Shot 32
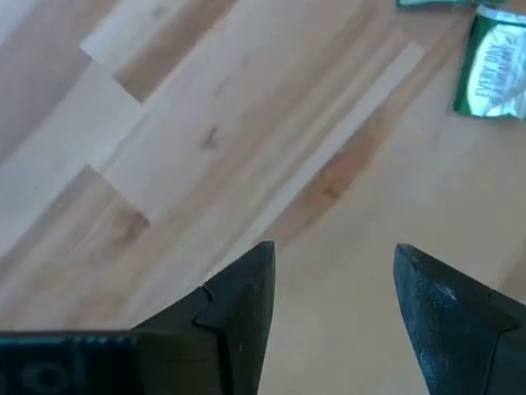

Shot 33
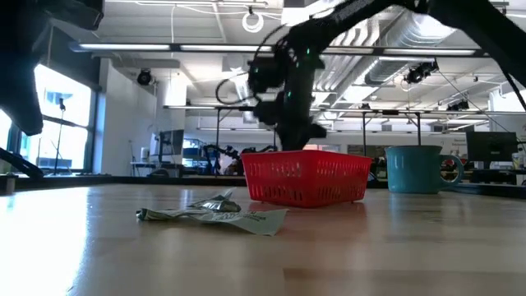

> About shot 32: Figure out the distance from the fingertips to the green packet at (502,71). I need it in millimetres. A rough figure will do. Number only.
130
